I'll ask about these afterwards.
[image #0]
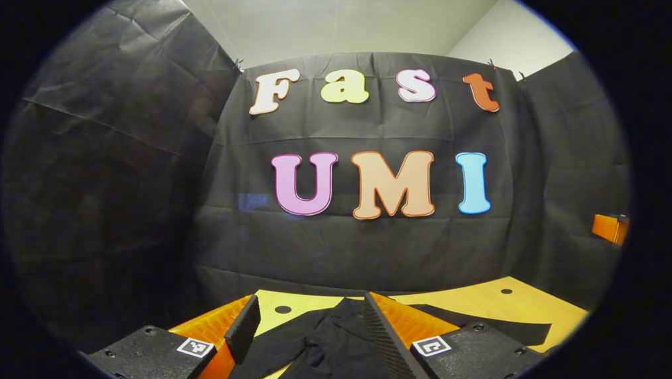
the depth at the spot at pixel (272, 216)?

The spot at pixel (272, 216) sits about 862 mm away.

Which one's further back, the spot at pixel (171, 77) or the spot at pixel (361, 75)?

The spot at pixel (361, 75), I'd say.

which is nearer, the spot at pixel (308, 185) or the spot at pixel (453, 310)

The spot at pixel (453, 310), by the look of it.

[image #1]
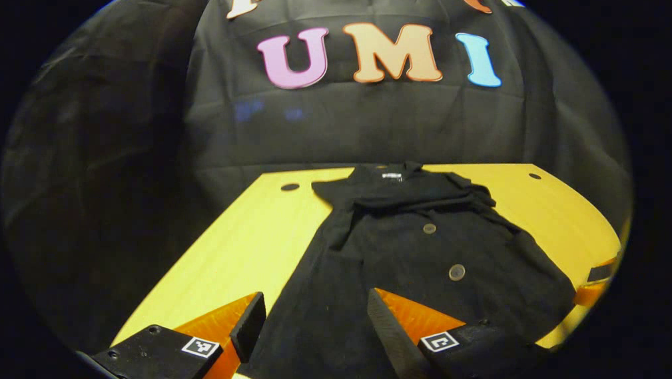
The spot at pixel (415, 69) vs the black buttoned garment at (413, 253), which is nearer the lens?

The black buttoned garment at (413, 253) is closer.

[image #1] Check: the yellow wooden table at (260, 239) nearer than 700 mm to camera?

yes

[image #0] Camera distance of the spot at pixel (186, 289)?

The spot at pixel (186, 289) sits about 664 mm away.

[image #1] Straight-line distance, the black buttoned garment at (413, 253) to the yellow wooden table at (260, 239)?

About 242 mm.

